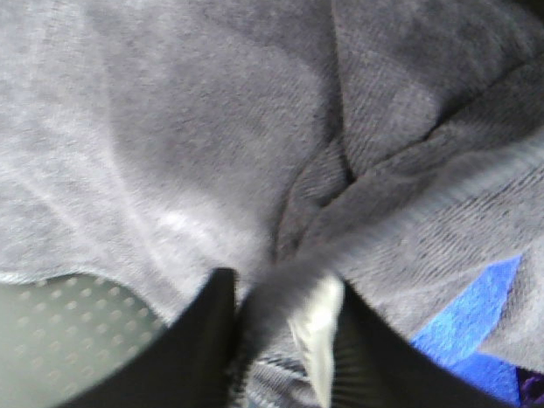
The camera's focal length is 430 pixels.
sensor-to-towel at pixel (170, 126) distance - 15cm
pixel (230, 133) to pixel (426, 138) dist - 6cm
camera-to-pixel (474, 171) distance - 11cm
